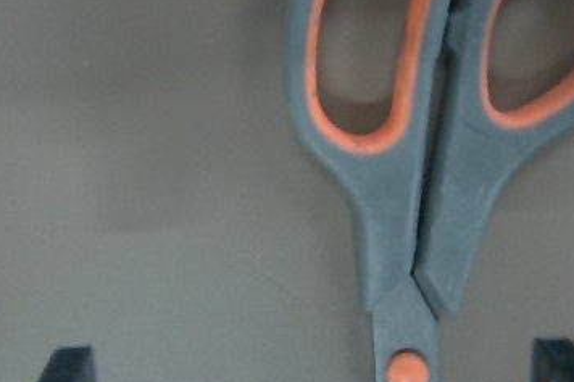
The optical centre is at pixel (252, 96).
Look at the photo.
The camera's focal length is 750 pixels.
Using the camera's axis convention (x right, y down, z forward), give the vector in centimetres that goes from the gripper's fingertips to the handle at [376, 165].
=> 1.6, -4.2, 0.6
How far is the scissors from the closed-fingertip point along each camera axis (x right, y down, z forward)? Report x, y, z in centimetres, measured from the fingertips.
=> 2.7, -3.0, 1.4
